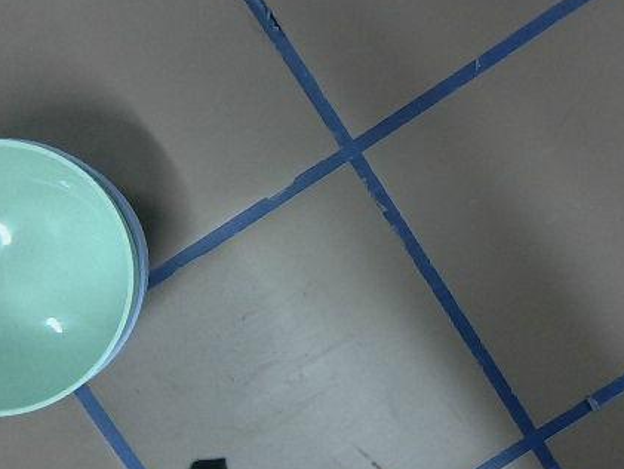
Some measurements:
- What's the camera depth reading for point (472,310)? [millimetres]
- The camera is 465 mm from point (472,310).
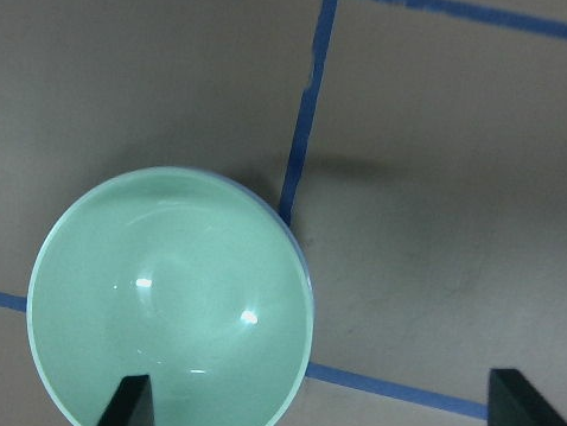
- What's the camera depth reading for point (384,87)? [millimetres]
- The camera is 346 mm from point (384,87).
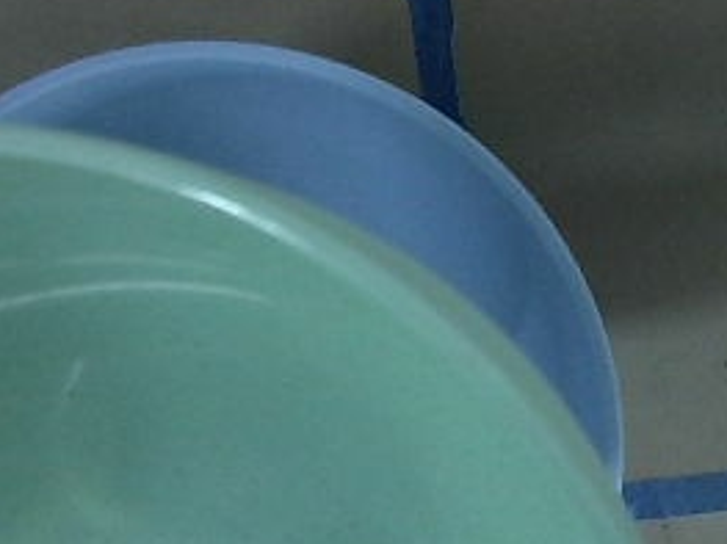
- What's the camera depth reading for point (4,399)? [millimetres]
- The camera is 194 mm from point (4,399).
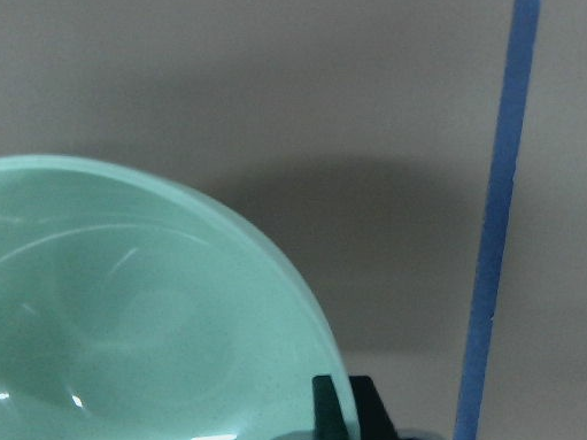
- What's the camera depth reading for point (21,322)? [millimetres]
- The camera is 190 mm from point (21,322).
